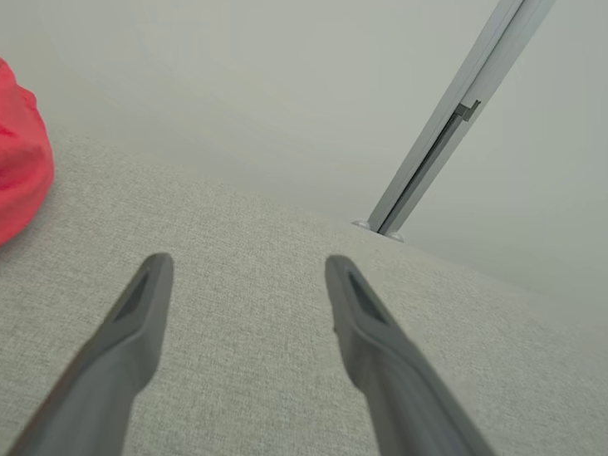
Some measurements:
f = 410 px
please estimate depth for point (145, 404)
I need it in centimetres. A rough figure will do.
19 cm
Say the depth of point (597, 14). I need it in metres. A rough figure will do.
0.62 m
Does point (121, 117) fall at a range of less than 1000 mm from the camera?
yes
